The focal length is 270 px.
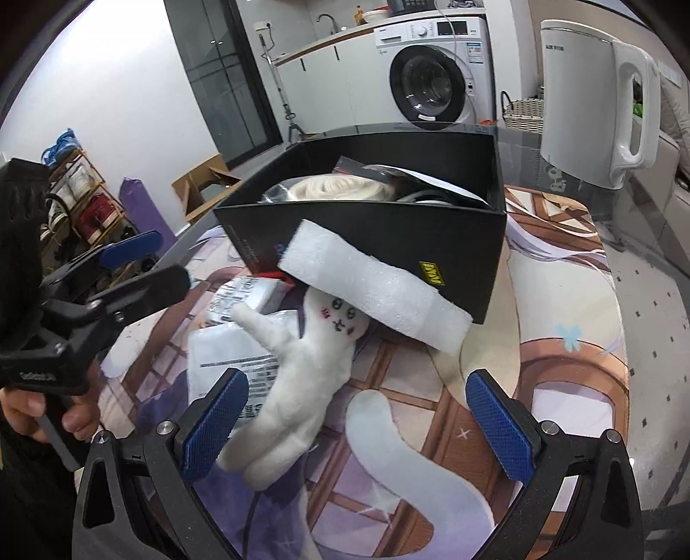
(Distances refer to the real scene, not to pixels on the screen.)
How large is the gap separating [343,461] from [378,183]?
0.177 metres

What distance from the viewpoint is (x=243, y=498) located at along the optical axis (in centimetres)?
10.1

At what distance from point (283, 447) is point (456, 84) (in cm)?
131.0

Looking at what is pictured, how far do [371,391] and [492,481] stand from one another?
0.078m

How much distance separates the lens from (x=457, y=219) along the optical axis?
0.098 m

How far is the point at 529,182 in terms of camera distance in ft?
0.776

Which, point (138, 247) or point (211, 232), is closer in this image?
point (138, 247)

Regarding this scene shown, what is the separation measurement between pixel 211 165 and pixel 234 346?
1472mm

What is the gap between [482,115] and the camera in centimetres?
92.8

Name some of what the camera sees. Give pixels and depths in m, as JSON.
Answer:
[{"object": "white foam block", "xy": [376, 288], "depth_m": 0.108}, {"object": "white plush toy", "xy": [302, 374], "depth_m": 0.108}, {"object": "black box", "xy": [366, 215], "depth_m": 0.116}]

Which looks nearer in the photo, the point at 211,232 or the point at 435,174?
the point at 435,174

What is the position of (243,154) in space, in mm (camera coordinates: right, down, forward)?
(-1002, -1259, 1901)

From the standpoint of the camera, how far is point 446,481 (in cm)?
9.3

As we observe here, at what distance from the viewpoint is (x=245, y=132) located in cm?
180.1

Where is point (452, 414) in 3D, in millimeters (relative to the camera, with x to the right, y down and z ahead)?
(46, 56, 113)

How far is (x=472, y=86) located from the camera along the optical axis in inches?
32.56

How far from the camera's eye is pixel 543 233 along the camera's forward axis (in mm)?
176

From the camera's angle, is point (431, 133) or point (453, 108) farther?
point (453, 108)
